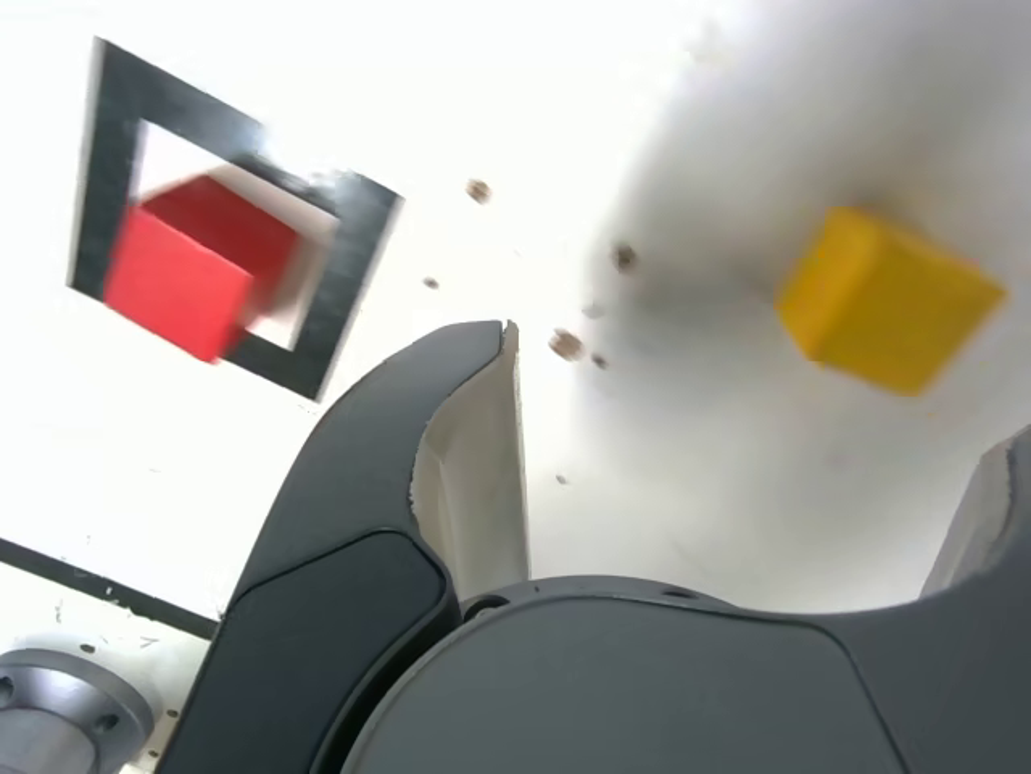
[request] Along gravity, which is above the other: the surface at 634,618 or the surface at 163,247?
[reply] the surface at 634,618
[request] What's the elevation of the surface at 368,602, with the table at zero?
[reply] 16.9 centimeters
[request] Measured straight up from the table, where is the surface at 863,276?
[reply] 3.6 centimeters
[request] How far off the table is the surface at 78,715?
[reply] 1.9 centimeters
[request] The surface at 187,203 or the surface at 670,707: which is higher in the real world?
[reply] the surface at 670,707
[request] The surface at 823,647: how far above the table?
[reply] 17.4 centimeters
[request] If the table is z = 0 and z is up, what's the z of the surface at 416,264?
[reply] 0.0 centimeters
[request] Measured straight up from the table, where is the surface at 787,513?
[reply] 0.0 centimeters
